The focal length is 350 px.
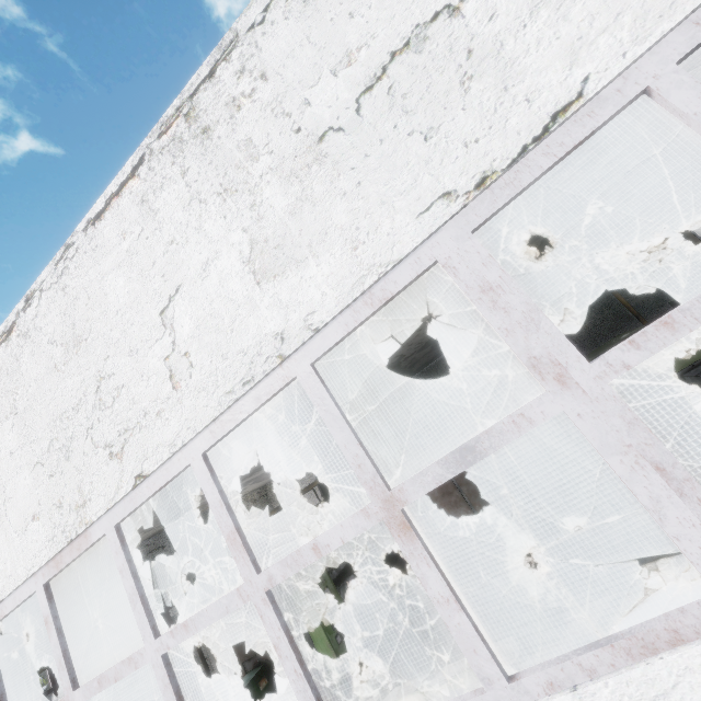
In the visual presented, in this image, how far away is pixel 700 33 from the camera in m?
1.85

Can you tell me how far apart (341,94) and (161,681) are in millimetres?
4986

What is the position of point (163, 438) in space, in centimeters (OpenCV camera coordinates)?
(-166, 78, 311)

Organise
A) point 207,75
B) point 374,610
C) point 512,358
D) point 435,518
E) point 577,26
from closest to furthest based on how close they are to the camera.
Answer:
1. point 577,26
2. point 207,75
3. point 435,518
4. point 374,610
5. point 512,358

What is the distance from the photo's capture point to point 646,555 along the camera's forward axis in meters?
6.56

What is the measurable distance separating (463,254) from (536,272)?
1510 cm

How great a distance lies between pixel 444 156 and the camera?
2.30 meters

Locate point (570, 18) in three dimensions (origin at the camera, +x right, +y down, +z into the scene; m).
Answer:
(1.30, -1.96, 2.07)

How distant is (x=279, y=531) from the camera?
42.6ft

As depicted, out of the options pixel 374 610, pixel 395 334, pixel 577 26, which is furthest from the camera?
pixel 374 610

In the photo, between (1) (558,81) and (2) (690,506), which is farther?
(1) (558,81)

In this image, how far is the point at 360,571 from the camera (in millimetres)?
13281

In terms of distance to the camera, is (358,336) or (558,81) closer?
(558,81)

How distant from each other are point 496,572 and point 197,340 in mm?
6855

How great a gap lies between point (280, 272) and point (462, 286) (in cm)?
138

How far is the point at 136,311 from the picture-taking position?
3371mm

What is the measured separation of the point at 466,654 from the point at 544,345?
188 centimetres

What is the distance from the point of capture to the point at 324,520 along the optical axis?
14.2 meters

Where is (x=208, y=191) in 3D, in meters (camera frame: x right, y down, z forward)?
(-1.26, -1.42, 3.11)

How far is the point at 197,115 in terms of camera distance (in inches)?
127

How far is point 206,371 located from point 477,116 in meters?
2.73

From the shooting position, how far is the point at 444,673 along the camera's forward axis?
7.05 metres
